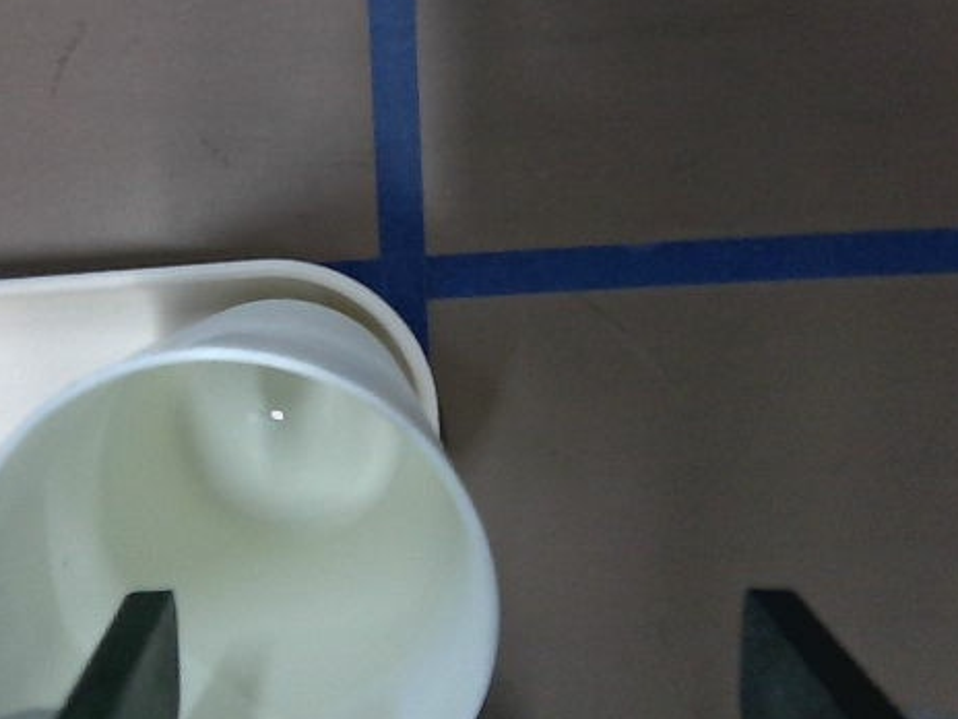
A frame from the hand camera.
Right now, the cup @ [254, 470] is 7.3 centimetres from the gripper tips.
